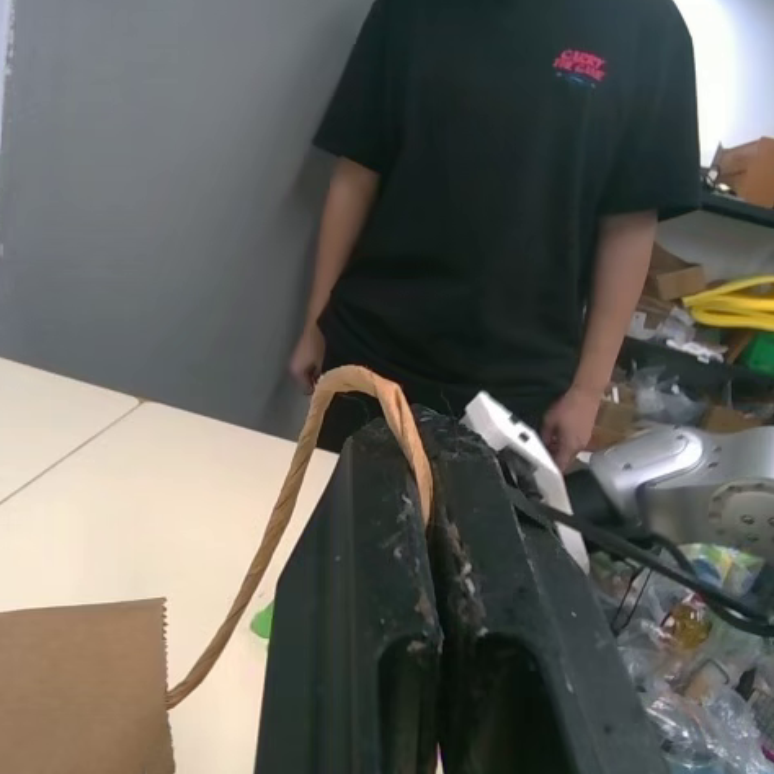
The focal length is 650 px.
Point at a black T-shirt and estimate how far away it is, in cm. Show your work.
Location: (502, 188)
Edge pixels: (378, 201), (698, 201)
Span in pixels = 698 - 378 = 320 px
Actual span: about 43.4 cm
Distance from the camera = focal length * actual span / span in pixels = 650 * 43.4 / 320 = 88.2 cm
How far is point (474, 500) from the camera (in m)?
0.069
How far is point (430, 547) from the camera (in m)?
0.065
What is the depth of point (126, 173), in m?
0.839
